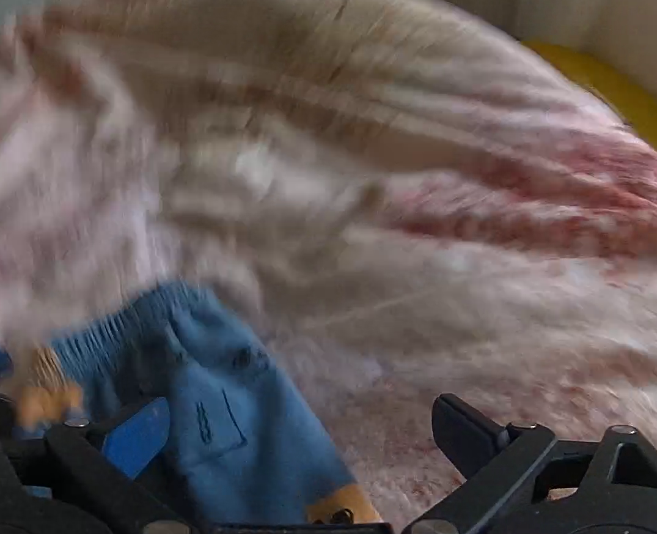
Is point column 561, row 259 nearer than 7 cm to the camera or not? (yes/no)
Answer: no
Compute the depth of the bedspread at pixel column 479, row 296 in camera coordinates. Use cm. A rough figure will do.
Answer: 17 cm
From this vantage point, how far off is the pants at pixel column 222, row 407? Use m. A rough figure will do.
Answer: 0.15 m
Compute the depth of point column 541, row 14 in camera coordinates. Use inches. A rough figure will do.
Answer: 49 in
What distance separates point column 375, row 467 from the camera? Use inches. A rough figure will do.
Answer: 6 in
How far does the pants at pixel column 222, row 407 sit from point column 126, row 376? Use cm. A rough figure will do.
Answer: 5 cm
